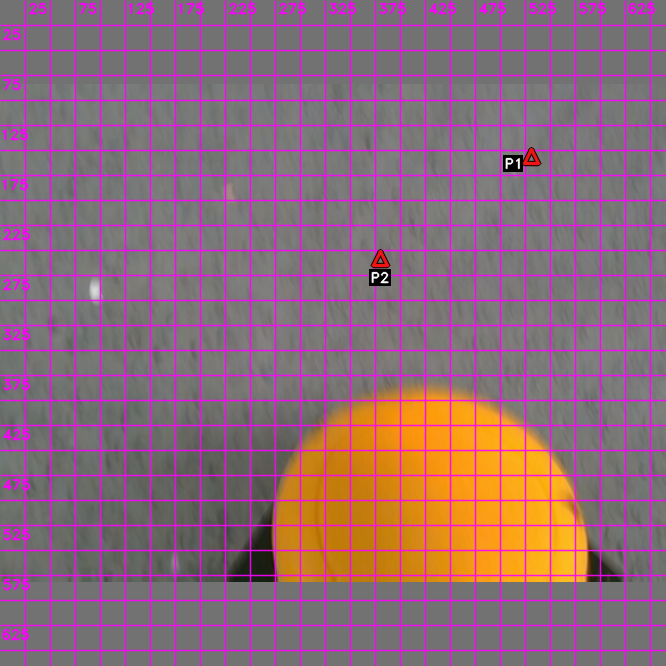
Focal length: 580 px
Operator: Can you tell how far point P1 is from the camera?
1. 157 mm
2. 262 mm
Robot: 2. 262 mm
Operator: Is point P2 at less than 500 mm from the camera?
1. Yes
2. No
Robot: 1. Yes
